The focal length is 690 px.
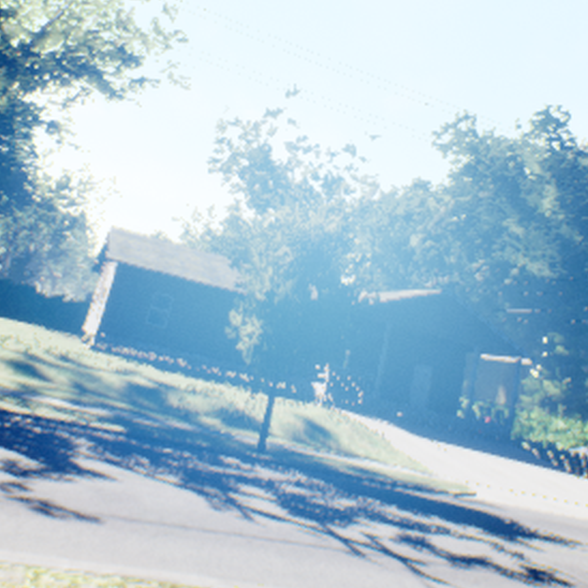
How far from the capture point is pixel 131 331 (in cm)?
3463

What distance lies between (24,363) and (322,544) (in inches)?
588

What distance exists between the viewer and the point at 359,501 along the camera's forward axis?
1484cm

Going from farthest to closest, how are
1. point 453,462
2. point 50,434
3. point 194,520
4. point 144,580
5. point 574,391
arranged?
1. point 574,391
2. point 453,462
3. point 50,434
4. point 194,520
5. point 144,580

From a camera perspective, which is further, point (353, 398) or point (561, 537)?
point (353, 398)

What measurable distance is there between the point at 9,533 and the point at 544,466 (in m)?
27.3

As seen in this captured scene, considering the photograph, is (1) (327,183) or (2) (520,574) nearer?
(2) (520,574)

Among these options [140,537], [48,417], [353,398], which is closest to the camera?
[140,537]

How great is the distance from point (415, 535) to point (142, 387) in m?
13.1

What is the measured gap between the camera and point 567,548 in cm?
1501

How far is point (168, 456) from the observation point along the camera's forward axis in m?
14.9

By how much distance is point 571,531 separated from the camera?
17528 millimetres

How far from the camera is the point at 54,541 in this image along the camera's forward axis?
7848mm

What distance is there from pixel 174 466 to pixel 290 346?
504 cm

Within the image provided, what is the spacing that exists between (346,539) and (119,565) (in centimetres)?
441

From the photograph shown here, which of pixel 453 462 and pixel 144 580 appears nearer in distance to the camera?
pixel 144 580

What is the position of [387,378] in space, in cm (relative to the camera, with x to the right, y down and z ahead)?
(515, 422, 3910)

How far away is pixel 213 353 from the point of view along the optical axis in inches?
1415

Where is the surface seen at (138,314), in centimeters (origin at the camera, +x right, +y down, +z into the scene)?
(-756, 67, 3473)

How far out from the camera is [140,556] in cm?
803

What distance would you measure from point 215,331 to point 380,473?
18.1m

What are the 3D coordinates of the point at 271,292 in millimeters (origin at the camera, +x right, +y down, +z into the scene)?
(-537, -168, 17401)

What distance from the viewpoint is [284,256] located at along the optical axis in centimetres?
1764
